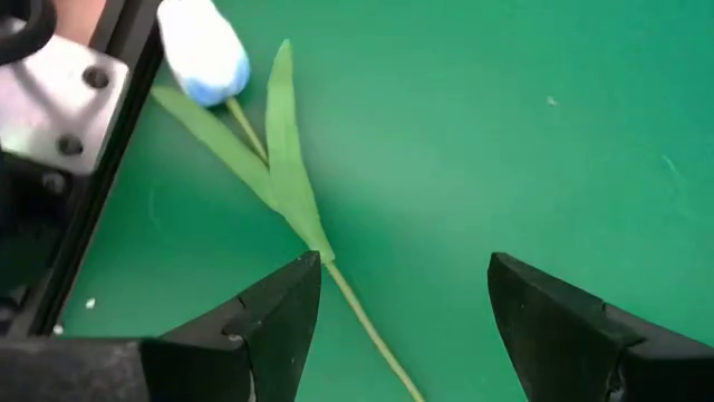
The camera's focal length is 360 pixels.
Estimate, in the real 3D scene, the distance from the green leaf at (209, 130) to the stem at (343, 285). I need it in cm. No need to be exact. 12 cm
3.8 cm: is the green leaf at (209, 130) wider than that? No
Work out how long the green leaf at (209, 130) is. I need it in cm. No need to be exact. 8 cm, roughly.
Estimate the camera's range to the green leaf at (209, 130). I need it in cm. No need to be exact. Around 21 cm.
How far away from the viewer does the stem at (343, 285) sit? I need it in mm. Close to 222 mm.
